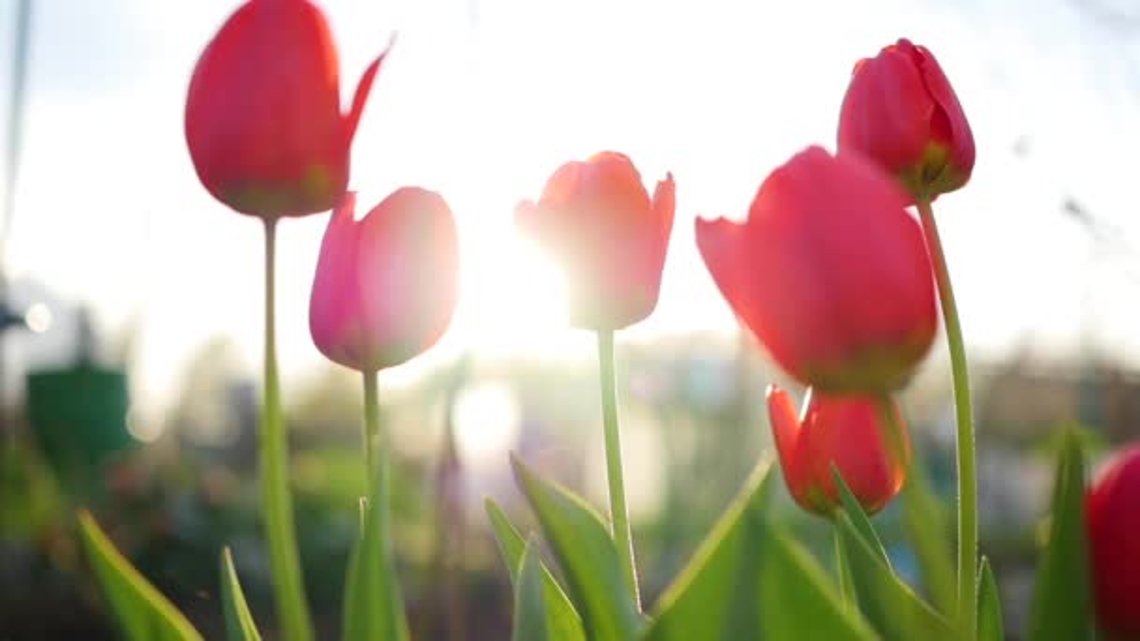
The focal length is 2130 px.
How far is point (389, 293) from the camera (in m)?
0.68
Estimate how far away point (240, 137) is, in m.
0.67
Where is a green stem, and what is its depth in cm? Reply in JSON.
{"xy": [615, 465], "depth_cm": 65.2}
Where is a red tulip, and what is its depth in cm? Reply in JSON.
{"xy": [829, 274], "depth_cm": 54.0}
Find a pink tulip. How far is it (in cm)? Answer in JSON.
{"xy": [385, 280], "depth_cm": 67.9}
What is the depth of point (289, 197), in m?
0.67
